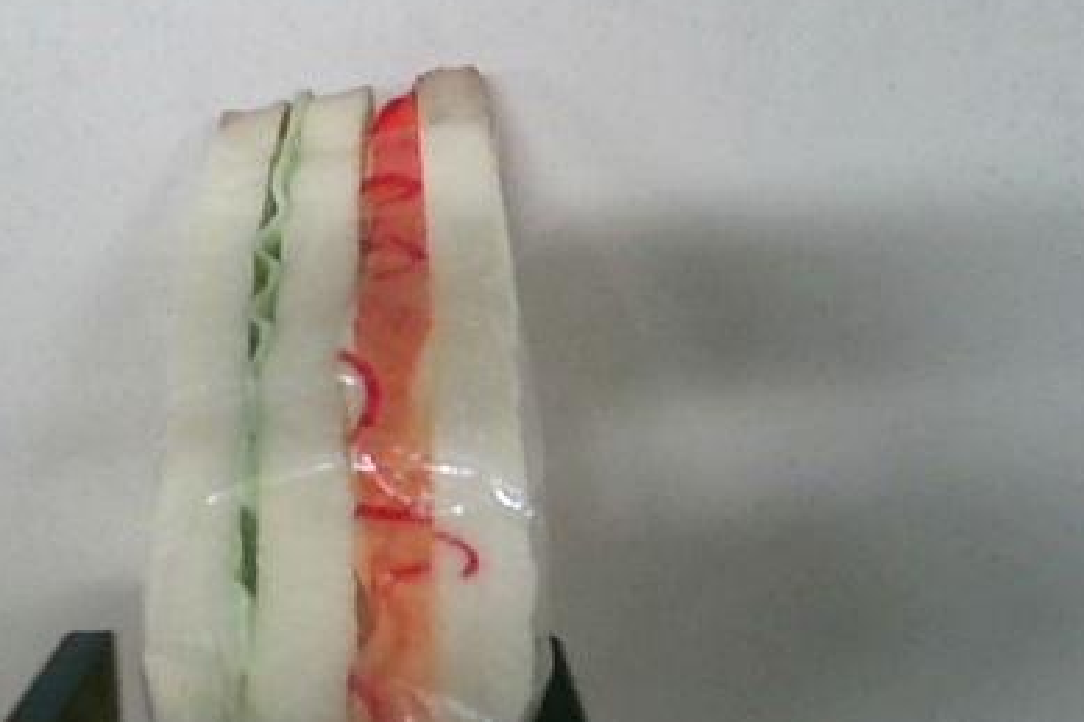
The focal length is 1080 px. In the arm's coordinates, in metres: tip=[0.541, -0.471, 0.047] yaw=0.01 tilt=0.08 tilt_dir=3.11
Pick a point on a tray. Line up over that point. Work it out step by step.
Tray: at (876, 45)
Going straight down, the gripper lands at: (317, 678)
Offset right in the picture ≈ 0.092 m
Offset up in the picture ≈ 0.095 m
Picture right, in the arm's axes = (cos(yaw), sin(yaw)) = (cos(0.01), sin(0.01)) = (1.000, 0.010)
Picture up, in the arm's axes = (-sin(yaw), cos(yaw)) = (-0.010, 1.000)
Move = offset right × picture right + offset up × picture up = 0.092 × (1.000, 0.010) + 0.095 × (-0.010, 1.000) = (0.091, 0.096) m
Goal = tip + move = (0.541, -0.471) + (0.091, 0.096) = (0.632, -0.375) m
Distance to move = √(0.091² + 0.096²) = 0.132 m
Lined up before moving (within 0.02 m)? 0.132 ≥ 0.02, so no
